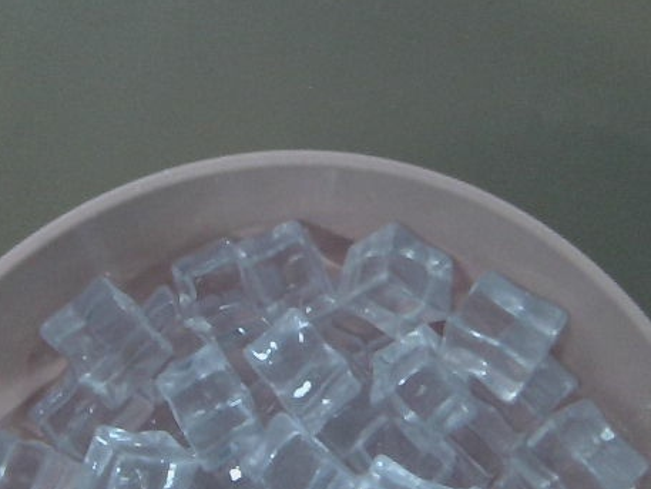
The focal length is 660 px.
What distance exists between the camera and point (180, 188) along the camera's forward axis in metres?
0.148

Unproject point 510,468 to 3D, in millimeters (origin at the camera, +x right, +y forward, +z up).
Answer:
(51, 187, -62)

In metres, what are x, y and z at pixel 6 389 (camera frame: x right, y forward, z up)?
(-0.085, 0.172, -0.039)

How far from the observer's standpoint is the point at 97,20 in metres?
0.248

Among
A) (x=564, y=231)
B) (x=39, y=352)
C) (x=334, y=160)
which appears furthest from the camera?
(x=564, y=231)

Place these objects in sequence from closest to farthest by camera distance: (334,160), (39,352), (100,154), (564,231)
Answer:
(334,160) < (39,352) < (100,154) < (564,231)

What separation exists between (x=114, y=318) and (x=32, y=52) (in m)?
0.126

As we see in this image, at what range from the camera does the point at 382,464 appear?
0.182 m

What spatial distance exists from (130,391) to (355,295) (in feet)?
0.218

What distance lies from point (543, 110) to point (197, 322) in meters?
0.170

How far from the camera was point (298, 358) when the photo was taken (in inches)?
7.22

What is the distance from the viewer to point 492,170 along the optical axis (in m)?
0.264

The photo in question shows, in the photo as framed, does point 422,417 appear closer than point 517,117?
Yes

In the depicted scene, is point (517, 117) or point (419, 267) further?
point (517, 117)

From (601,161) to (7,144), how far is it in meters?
0.230

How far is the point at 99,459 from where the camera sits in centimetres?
17.5

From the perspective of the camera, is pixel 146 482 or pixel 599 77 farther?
pixel 599 77

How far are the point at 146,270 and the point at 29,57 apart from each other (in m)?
0.115

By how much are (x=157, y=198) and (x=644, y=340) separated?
12.1 cm

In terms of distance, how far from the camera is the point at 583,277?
0.544ft

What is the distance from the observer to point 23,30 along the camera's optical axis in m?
0.242

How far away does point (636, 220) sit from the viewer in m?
0.271

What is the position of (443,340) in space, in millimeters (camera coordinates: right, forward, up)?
(32, 183, -26)
